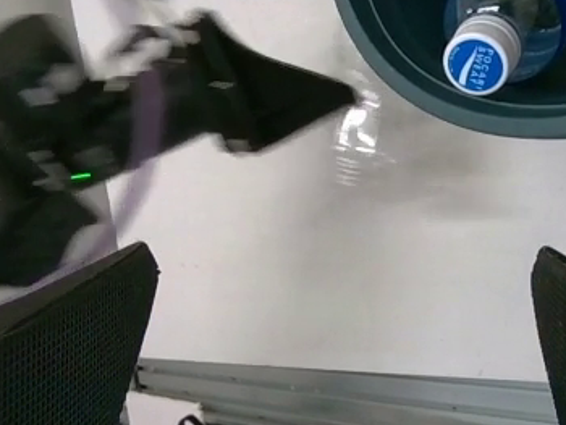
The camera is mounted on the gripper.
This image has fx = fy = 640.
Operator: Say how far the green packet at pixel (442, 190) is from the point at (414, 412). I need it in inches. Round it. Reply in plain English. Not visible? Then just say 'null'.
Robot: null
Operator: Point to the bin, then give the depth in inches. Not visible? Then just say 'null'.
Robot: (385, 28), 12 inches
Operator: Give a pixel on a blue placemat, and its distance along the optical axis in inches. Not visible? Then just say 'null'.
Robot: null
